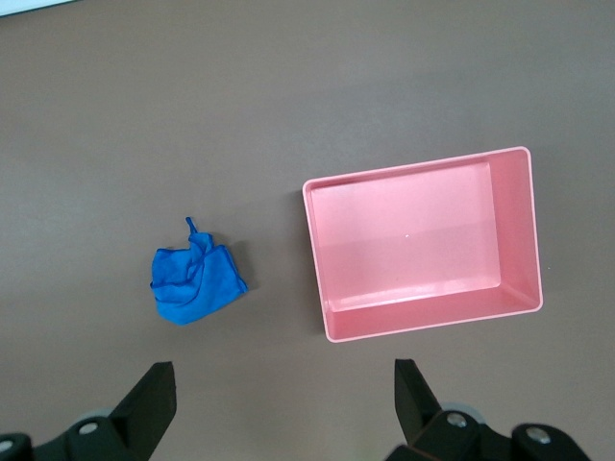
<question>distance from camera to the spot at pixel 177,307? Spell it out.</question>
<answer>Six hundred sixteen millimetres.</answer>
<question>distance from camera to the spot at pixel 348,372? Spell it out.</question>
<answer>Six hundred fifty-six millimetres.</answer>
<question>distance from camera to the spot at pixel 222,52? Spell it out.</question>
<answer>Five hundred eighty-eight millimetres.</answer>
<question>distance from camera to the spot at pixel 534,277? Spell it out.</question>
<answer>Five hundred fifty-three millimetres.</answer>
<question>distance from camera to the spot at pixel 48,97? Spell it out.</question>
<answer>Six hundred millimetres.</answer>
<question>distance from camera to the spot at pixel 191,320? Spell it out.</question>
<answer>Six hundred twenty-five millimetres.</answer>
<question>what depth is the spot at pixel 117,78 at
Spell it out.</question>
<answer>Five hundred ninety-five millimetres.</answer>
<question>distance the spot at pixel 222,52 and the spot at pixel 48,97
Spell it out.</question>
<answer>Two hundred ninety-five millimetres.</answer>
